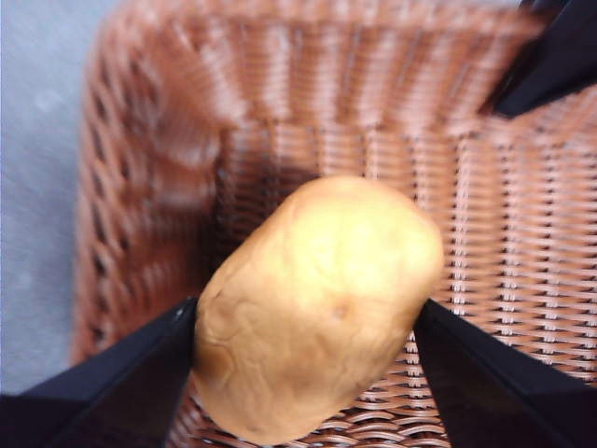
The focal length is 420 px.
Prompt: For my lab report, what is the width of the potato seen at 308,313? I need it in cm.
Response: 5.1

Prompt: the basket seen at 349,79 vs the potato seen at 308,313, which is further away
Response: basket

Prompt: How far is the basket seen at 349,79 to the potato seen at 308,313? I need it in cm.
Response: 12.8

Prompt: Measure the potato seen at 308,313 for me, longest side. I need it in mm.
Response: 81

